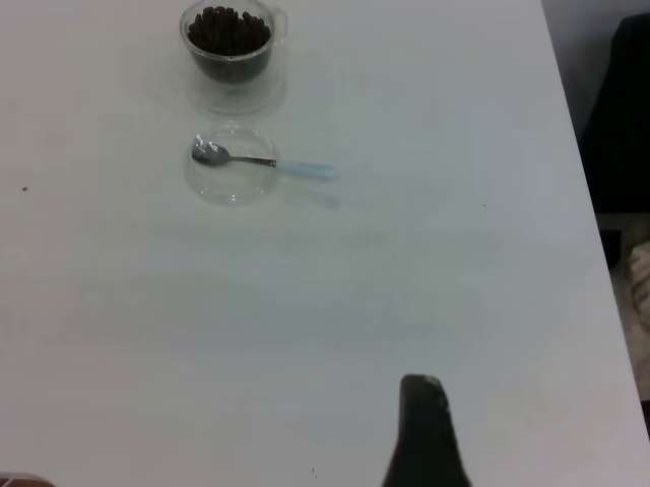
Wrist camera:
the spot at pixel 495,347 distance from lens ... 48.7 cm
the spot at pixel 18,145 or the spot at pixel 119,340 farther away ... the spot at pixel 18,145
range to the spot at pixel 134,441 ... 43.7 cm
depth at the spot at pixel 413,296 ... 50.5 cm
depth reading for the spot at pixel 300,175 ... 56.1 cm
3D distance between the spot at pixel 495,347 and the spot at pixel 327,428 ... 14.7 cm
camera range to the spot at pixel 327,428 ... 44.9 cm
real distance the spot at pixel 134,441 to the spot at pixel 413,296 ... 23.8 cm
